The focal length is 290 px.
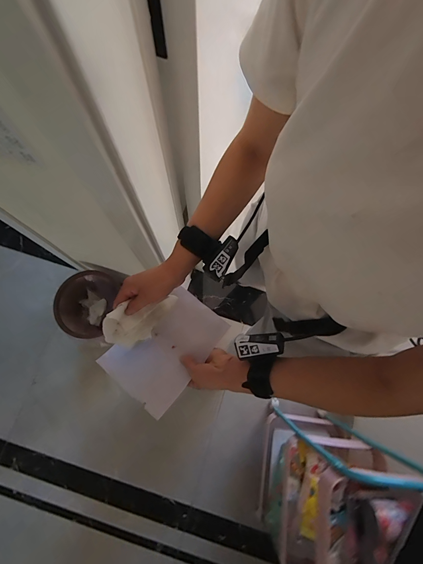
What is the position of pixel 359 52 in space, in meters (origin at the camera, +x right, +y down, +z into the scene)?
(0.092, -0.144, 0.181)

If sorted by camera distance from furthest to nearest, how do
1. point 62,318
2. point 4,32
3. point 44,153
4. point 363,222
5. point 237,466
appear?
point 237,466, point 62,318, point 44,153, point 4,32, point 363,222

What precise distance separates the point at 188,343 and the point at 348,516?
0.499 metres

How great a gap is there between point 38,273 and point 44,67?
1211mm

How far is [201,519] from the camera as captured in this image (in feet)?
3.711

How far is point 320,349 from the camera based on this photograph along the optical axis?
50.5 cm

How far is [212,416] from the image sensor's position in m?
1.202

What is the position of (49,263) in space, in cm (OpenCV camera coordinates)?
(-77.8, -8.9, 138.6)

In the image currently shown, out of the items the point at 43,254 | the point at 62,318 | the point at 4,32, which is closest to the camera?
the point at 4,32

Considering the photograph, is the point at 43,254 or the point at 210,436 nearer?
the point at 210,436

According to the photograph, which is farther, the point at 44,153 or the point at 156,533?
the point at 156,533

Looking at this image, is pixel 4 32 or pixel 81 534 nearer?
pixel 4 32

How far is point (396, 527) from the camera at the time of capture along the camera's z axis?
0.534 meters

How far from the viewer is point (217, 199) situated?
1.404 ft

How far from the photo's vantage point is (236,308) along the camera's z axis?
1.344 m

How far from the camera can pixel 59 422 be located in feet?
3.768

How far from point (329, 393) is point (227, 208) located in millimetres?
289

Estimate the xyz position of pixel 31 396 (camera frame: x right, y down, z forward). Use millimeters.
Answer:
(-748, 477, 1201)

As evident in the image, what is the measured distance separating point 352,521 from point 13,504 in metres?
1.253

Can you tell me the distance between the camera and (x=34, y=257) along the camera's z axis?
4.569 feet

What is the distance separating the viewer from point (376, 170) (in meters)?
0.199

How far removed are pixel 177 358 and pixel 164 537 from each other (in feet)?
3.456

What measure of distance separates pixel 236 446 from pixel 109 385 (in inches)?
22.78
